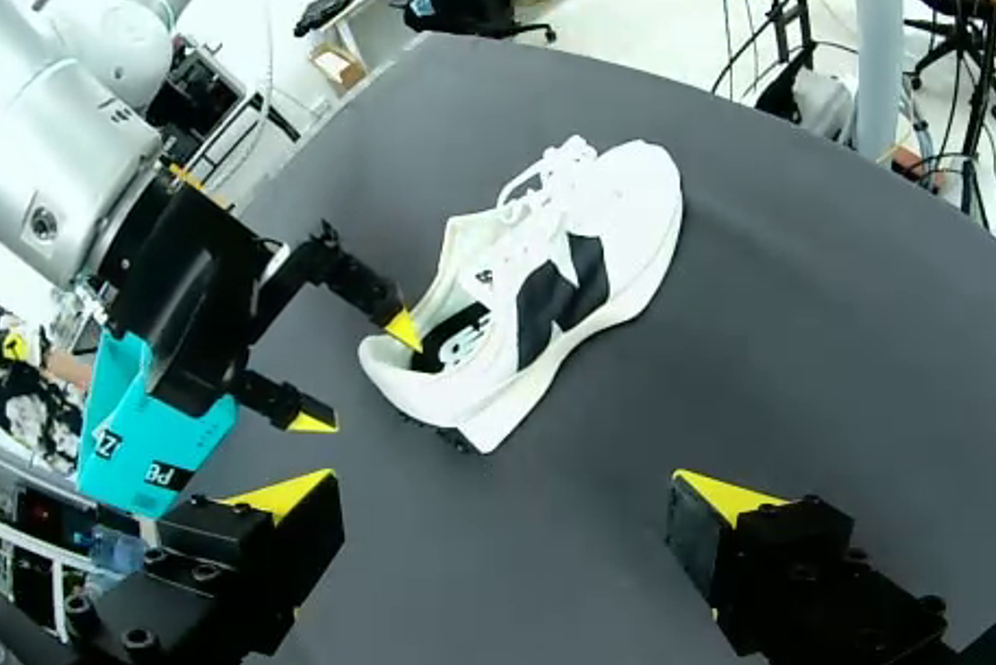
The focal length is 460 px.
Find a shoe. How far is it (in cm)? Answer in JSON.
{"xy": [541, 271], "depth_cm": 30.0}
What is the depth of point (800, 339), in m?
0.269
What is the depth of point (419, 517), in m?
0.339
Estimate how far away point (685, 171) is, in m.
0.388
